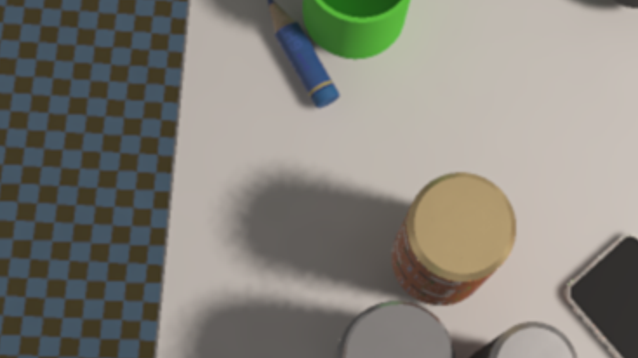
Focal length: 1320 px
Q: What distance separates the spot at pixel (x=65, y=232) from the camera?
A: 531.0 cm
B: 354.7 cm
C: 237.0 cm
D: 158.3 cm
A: D
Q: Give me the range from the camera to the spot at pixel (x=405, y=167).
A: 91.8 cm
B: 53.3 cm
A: A
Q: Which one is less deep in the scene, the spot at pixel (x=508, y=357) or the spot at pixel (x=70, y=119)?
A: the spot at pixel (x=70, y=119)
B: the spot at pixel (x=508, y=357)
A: B
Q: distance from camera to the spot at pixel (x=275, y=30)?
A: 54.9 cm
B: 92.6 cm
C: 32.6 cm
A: B
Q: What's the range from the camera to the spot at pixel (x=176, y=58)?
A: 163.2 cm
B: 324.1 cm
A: A
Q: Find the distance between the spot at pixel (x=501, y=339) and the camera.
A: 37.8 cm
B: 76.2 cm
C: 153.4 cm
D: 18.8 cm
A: B
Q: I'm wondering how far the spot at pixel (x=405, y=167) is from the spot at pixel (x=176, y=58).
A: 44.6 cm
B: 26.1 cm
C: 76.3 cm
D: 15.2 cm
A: C
